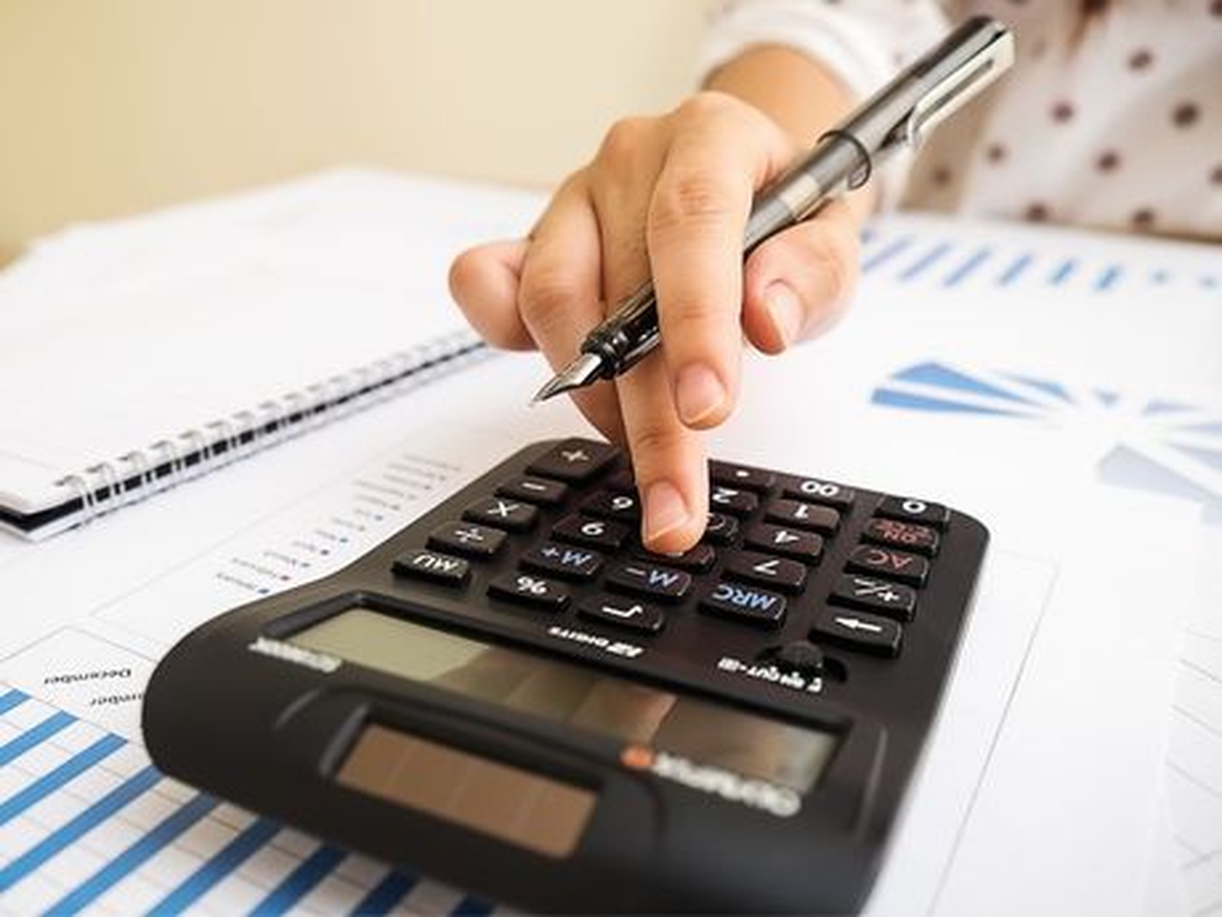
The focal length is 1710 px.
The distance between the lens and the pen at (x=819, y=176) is 0.409 meters.
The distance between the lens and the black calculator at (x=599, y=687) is 0.299 meters.
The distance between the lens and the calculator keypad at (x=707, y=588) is 0.323 meters.
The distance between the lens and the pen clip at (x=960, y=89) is 0.433 meters.
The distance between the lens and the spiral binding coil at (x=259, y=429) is 0.409 meters.
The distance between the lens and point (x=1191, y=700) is 0.319 meters.
